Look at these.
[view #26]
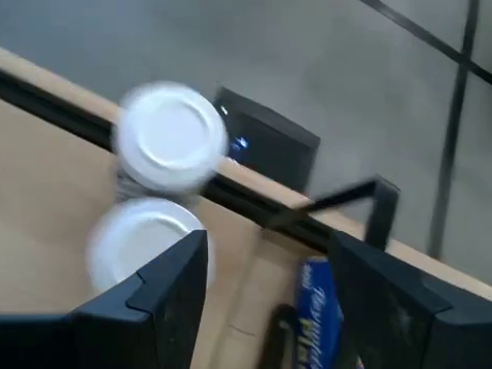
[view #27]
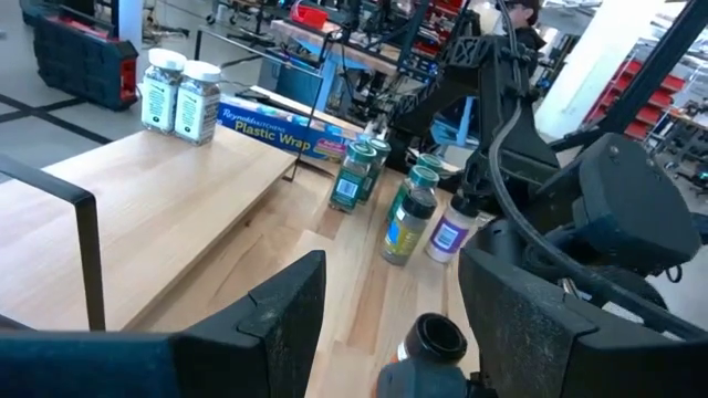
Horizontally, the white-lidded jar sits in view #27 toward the left.
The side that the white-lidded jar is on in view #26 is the left.
